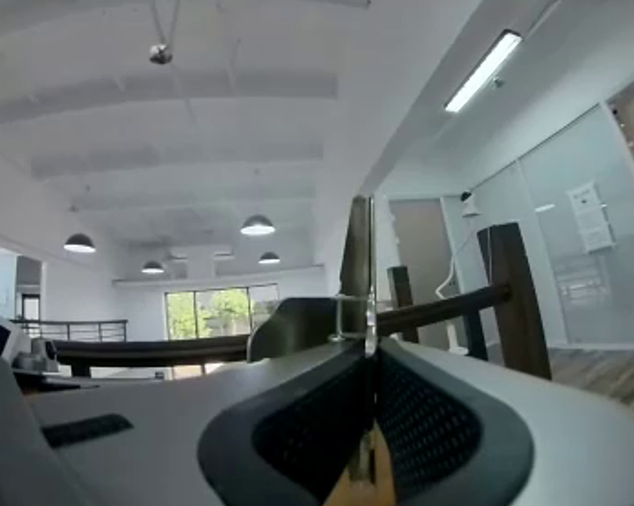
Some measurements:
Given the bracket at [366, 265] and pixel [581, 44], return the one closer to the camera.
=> The nearer one is the bracket at [366, 265].
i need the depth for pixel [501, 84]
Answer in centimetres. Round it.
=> Roughly 201 centimetres.
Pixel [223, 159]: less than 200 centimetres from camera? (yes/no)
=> no
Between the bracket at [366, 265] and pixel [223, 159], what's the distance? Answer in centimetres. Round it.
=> Looks like 469 centimetres.
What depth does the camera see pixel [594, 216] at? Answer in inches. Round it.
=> Roughly 72 inches.
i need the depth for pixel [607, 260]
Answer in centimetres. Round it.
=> Estimated at 177 centimetres.
